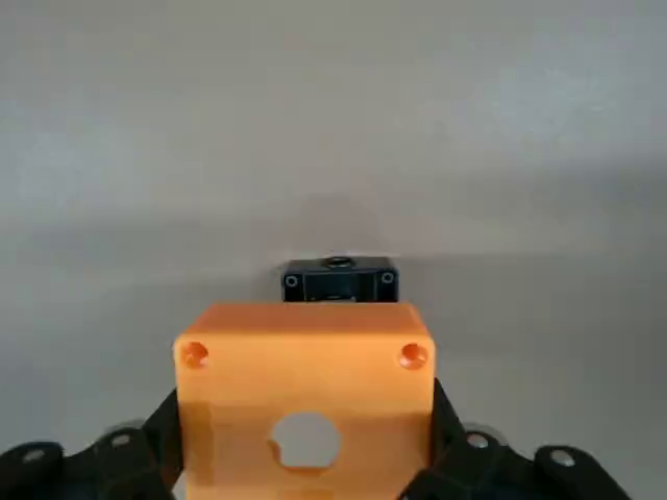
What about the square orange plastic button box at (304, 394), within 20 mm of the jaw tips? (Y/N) N
